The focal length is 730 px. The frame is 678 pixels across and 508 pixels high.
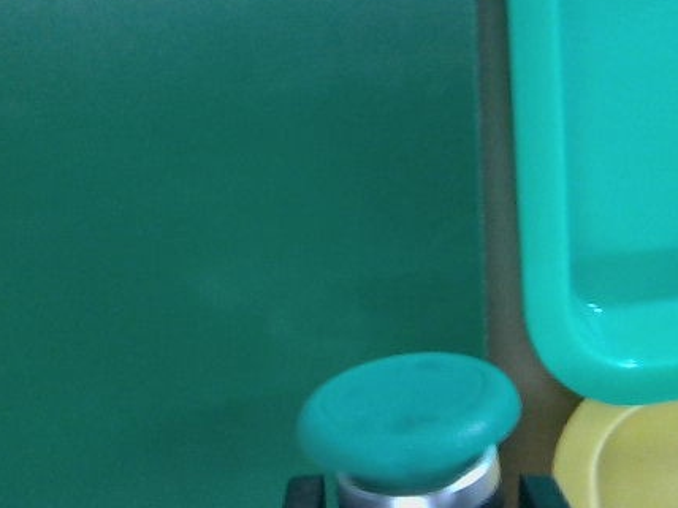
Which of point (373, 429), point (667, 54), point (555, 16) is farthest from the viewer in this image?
point (667, 54)

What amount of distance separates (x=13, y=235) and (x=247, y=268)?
52mm

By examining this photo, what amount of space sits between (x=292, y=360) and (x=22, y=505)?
2.92 inches

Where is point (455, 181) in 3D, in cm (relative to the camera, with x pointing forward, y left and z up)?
(16.8, -2.7, 1.7)

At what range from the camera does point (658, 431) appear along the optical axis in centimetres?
25.9

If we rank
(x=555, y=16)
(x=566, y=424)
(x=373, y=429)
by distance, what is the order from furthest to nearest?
(x=566, y=424), (x=555, y=16), (x=373, y=429)

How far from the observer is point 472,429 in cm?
13.2

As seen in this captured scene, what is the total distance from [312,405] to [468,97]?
7.6cm

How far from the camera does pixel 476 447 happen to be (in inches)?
5.18

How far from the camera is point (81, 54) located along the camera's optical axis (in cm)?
15.8

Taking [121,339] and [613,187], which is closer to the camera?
[121,339]

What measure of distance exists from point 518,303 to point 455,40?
0.113 meters

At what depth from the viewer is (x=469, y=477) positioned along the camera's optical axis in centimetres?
13.0

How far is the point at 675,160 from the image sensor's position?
0.782 feet

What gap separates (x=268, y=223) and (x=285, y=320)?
2.3 cm

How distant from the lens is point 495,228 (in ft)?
0.786

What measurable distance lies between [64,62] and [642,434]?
223mm

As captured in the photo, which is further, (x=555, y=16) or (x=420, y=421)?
(x=555, y=16)

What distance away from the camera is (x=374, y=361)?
16.1 centimetres

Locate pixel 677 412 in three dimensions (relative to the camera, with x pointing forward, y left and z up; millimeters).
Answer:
(258, -122, -57)

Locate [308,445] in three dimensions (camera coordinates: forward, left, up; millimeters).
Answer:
(142, 6, -37)

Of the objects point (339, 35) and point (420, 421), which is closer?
point (420, 421)

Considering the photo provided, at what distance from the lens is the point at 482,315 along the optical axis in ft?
0.577
